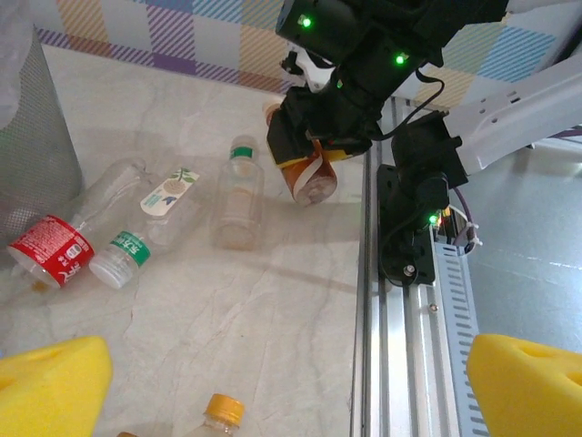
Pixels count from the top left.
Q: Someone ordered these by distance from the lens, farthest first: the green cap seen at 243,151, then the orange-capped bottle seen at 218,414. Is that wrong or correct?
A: correct
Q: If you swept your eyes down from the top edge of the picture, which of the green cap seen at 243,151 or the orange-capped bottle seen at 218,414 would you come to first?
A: the green cap
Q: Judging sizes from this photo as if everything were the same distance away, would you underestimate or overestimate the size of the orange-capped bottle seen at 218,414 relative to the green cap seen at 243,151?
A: overestimate
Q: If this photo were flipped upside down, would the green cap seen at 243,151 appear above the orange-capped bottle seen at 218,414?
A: no
